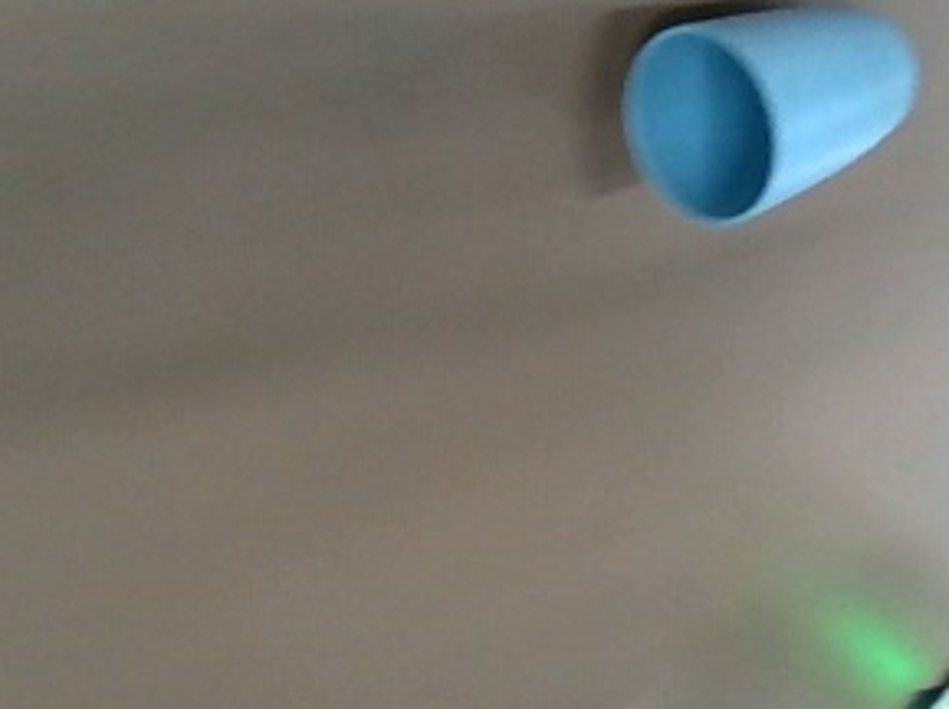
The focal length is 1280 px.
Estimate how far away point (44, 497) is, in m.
0.42
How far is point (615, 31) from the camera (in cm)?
48.6
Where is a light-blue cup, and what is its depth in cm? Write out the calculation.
Pixel: (720, 149)
Edges: (759, 15), (785, 197)
Size in the image = √((785 − 759)² + (197 − 15)²) = 184 px
Real size ≈ 6.8 cm
Depth = focal length × real size / size in the image = 1280 × 6.8 / 184 = 47.3 cm
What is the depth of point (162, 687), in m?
0.49
